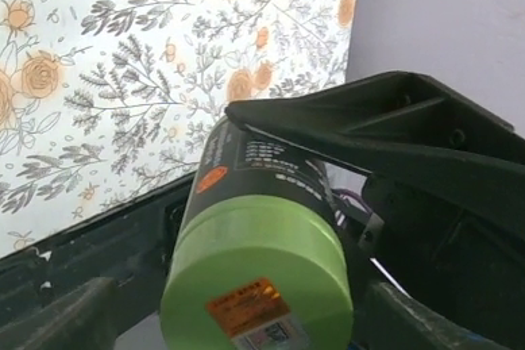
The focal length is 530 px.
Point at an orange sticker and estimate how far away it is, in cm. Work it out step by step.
Position in the image: (254, 304)
Opposite edges: (216, 321), (279, 294)
Apparent size = sqrt((279 - 216)**2 + (321 - 294)**2) = 69 px
Real size ~ 1.8 cm
Distance from the camera = focal length * real size / apparent size = 530 * 1.8 / 69 = 13.8 cm
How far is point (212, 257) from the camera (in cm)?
12.4
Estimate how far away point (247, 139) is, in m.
0.175
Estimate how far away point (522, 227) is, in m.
0.158
